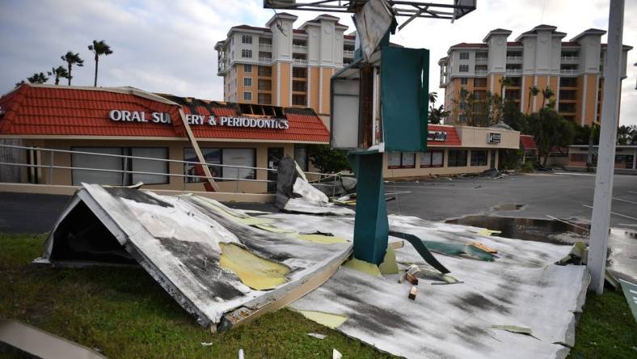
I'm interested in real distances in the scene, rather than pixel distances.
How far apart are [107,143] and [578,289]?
17778 millimetres

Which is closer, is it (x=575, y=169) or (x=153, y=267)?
(x=153, y=267)

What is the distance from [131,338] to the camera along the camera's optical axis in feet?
14.1

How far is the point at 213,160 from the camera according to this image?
22.7 metres

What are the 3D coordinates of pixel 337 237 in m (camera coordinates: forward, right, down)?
(9.98, 0.43, 1.30)

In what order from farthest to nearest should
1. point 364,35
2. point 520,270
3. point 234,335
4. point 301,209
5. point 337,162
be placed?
point 337,162, point 301,209, point 520,270, point 364,35, point 234,335

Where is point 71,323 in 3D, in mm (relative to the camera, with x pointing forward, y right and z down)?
(4441, -2477, 1447)

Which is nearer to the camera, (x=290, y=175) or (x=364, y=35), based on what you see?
(x=364, y=35)

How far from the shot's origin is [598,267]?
864 cm

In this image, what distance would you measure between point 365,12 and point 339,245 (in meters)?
4.17

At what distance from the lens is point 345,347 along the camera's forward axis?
4.76 metres

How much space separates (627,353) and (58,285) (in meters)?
7.54

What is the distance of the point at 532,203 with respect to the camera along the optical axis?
77.3 feet

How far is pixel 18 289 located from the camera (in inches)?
207

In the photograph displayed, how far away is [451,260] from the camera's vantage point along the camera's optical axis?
917cm

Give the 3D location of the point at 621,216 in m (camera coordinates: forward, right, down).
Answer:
(19.72, 13.48, 1.64)

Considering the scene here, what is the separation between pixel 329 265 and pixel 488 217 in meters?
13.7

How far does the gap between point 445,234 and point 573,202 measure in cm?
1581

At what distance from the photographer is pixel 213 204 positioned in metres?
10.2

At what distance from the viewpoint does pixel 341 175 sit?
23969 mm

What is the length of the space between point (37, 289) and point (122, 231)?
1245 millimetres

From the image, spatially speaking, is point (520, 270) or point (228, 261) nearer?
point (228, 261)

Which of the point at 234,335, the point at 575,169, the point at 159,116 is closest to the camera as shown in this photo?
the point at 234,335
